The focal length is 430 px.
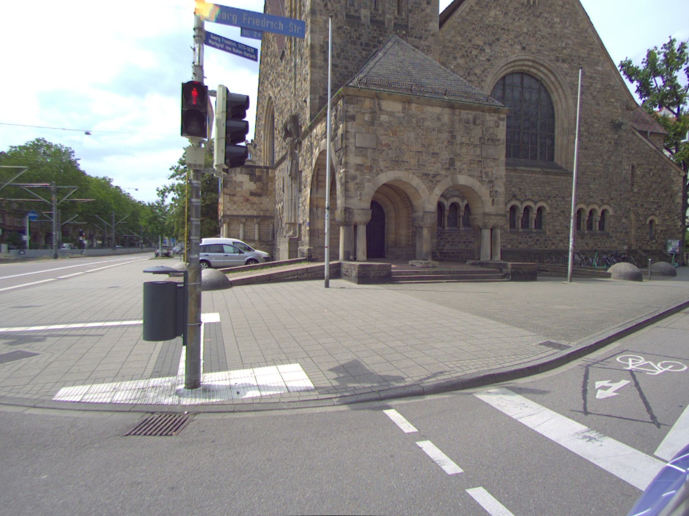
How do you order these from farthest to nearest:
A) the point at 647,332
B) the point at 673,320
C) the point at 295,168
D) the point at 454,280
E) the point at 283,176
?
1. the point at 283,176
2. the point at 295,168
3. the point at 454,280
4. the point at 673,320
5. the point at 647,332

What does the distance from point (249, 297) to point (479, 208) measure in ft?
36.1

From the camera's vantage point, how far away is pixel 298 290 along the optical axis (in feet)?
39.9

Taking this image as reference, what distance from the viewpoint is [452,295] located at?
11435 millimetres

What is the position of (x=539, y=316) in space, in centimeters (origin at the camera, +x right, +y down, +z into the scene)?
(388, 111, 859)

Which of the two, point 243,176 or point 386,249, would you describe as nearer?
point 386,249

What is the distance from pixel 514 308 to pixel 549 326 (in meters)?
1.80

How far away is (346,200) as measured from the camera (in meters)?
15.3

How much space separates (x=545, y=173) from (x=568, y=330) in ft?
73.7

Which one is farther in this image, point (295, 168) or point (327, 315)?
point (295, 168)

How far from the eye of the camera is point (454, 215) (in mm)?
25428

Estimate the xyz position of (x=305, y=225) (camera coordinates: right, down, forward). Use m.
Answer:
(-1.92, -1.56, 21.17)

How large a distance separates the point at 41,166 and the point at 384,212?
78.0 meters

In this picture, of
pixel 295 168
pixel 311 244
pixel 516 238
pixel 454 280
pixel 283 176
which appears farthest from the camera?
pixel 516 238

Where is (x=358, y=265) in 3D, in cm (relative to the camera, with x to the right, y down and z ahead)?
(44, 24, 1386)

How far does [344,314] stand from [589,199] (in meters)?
25.7

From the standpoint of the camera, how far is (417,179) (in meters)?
16.2

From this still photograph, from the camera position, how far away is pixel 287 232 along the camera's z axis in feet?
86.2

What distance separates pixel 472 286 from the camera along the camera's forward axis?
13.5 metres

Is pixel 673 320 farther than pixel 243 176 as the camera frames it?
No

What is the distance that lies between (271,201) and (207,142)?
25.7 metres

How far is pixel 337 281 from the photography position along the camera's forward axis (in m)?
14.3

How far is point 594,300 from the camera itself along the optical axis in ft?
36.2
